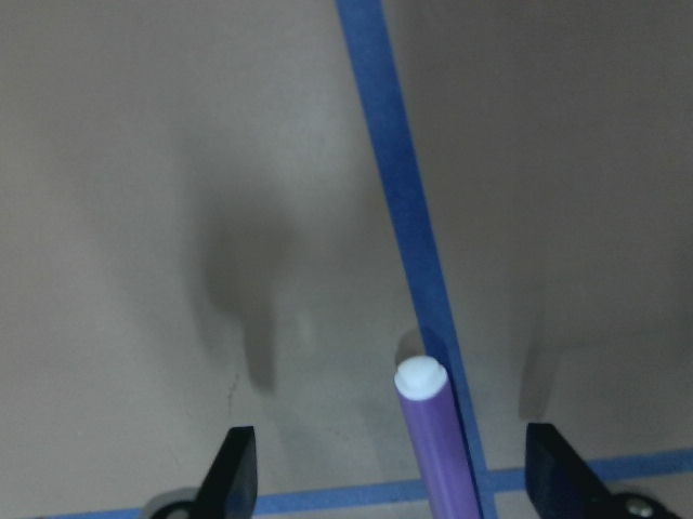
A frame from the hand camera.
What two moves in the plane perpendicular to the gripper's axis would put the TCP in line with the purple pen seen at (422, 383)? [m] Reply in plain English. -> You'd go 0.008 metres to the right and 0.025 metres up.
